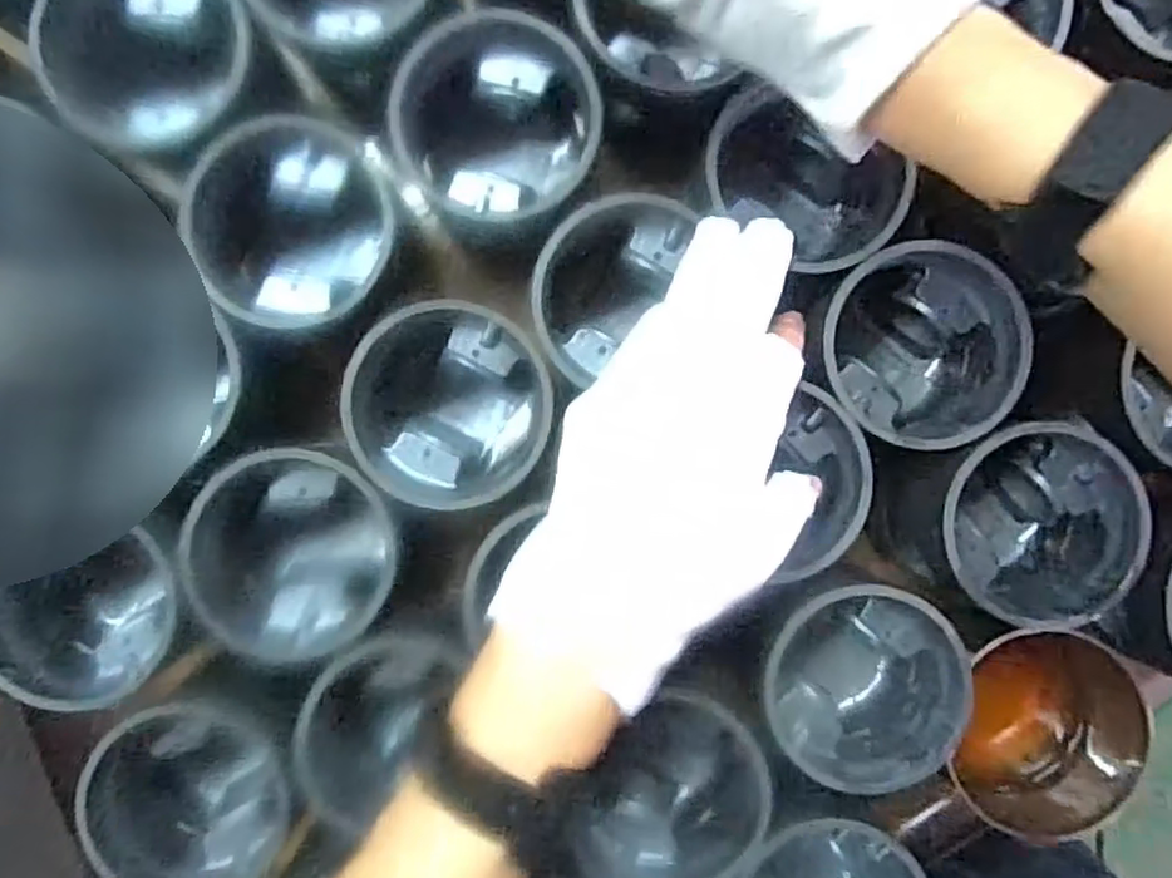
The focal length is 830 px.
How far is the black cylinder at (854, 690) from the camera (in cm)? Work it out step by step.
Endpoints: (866, 584), (866, 797)
Actual size ≈ 9.9 cm
Size in pixels = 797 - 584 = 213 px
Distance = focal length · actual size / size in pixels = 830 · 9.9 / 213 = 38.6 cm
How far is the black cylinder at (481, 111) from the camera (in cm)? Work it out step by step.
Endpoints: (493, 8), (493, 240)
Actual size ≈ 10.8 cm
Size in pixels = 240 - 8 = 232 px
Distance = focal length · actual size / size in pixels = 830 · 10.8 / 232 = 38.6 cm
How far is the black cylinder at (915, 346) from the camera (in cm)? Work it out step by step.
Endpoints: (821, 346), (1034, 346)
Actual size ≈ 10.1 cm
Size in pixels = 1034 - 821 = 213 px
Distance = focal length · actual size / size in pixels = 830 · 10.1 / 213 = 39.4 cm
